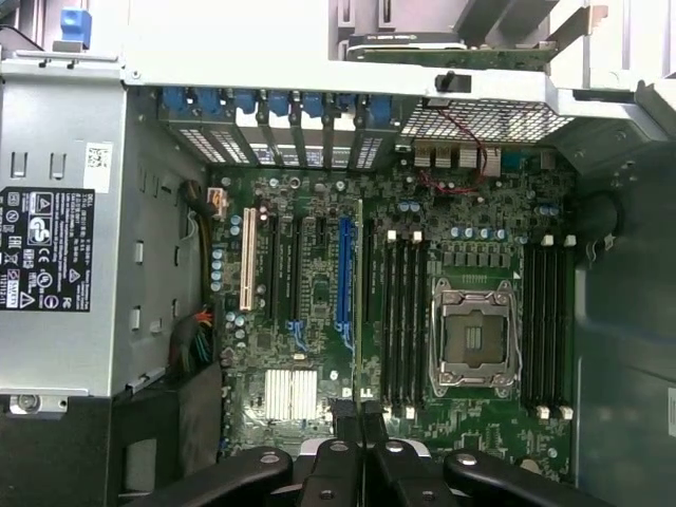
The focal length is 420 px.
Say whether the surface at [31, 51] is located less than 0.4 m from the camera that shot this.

Yes

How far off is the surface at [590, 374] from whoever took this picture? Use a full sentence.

Along the camera's viewing axis, the surface at [590, 374] is 0.345 m out.

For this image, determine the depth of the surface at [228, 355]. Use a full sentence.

The image puts the surface at [228, 355] at a depth of 0.355 m.

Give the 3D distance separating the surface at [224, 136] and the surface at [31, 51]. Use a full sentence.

The distance of the surface at [224, 136] from the surface at [31, 51] is about 0.111 m.

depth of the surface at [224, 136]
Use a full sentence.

From where the picture was taken, the surface at [224, 136] is about 0.285 m away.

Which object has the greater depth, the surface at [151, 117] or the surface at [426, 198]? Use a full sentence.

Seen from the camera, of the surface at [151, 117] and the surface at [426, 198] the further one is the surface at [426, 198].

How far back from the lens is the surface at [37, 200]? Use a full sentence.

The distance from the camera to the surface at [37, 200] is 0.215 m.

